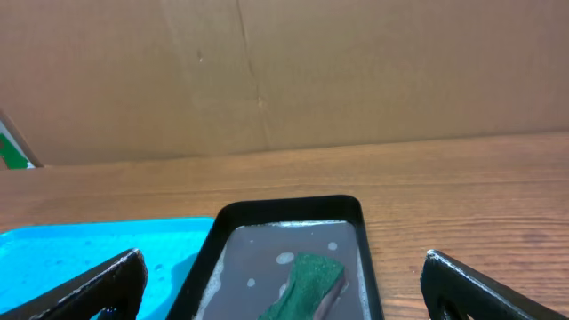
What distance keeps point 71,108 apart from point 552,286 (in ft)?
3.052

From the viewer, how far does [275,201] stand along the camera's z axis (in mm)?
398

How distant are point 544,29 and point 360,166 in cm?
37.4

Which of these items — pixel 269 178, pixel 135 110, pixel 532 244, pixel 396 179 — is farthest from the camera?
pixel 135 110

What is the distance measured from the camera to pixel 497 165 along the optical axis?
0.465 metres

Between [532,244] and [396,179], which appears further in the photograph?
[396,179]

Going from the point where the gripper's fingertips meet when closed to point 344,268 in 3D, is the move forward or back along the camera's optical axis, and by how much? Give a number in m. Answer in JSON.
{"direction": "forward", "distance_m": 0.219}

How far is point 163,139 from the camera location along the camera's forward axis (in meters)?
0.706

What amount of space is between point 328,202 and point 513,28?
440 millimetres

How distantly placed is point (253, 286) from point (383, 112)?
431 mm

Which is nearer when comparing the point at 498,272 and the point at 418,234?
the point at 498,272

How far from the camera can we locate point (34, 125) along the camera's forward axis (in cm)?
76.4

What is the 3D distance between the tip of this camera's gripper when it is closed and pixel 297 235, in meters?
0.294

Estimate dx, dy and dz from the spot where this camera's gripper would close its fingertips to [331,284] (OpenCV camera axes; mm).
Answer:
(51, 94, 200)

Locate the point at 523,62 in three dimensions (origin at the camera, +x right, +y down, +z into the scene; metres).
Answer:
(0.426, -0.170, 0.504)

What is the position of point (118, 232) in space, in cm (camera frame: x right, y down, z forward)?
(-25.8, 11.6, 45.3)

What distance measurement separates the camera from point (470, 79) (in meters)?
0.531

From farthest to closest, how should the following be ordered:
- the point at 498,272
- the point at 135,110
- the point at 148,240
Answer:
1. the point at 135,110
2. the point at 148,240
3. the point at 498,272

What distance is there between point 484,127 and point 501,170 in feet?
0.518

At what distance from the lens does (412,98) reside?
564 millimetres

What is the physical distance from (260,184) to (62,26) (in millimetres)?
544

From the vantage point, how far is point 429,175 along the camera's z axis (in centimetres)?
46.8

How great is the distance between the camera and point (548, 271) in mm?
280

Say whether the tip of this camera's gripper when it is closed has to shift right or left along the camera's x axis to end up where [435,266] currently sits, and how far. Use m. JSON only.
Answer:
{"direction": "right", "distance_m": 0.047}

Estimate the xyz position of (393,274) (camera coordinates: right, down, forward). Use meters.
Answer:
(0.119, 0.123, 0.307)

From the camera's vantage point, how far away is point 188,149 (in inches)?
27.93
